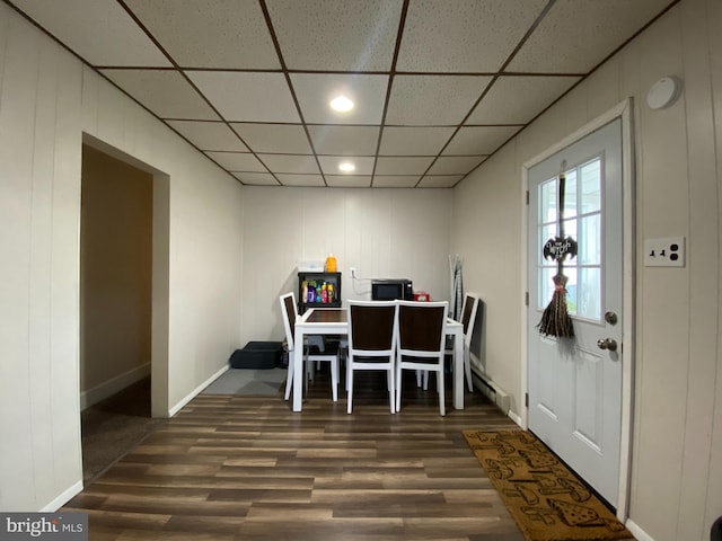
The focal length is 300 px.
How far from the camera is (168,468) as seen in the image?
75.7 inches

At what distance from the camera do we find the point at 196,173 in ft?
9.75

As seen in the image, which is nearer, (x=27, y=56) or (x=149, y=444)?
(x=27, y=56)

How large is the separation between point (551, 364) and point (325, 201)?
328 centimetres

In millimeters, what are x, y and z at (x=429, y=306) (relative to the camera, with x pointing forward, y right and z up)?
(2607, 593, -309)

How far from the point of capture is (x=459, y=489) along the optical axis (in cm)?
175

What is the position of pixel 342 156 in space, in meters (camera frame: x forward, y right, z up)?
(3.06, -0.19, 1.17)

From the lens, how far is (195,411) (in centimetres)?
266

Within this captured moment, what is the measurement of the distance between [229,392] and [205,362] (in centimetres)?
43

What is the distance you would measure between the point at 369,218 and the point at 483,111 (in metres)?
2.30

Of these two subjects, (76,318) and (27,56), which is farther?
(76,318)

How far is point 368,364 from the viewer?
2.72 metres

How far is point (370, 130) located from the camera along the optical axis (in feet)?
8.09

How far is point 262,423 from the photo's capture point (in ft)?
8.17

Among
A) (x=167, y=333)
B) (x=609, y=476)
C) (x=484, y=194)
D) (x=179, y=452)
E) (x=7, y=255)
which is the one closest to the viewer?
(x=7, y=255)

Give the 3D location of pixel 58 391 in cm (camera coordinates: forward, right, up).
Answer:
(158, -160, -64)

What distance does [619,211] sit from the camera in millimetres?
1524

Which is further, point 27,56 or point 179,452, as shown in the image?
point 179,452

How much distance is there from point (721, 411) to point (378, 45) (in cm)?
211

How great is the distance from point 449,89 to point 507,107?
1.68 feet

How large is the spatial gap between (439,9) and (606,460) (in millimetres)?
2397

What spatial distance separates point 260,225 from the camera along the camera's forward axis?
13.9 ft

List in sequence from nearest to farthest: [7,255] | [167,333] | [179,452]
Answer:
[7,255], [179,452], [167,333]
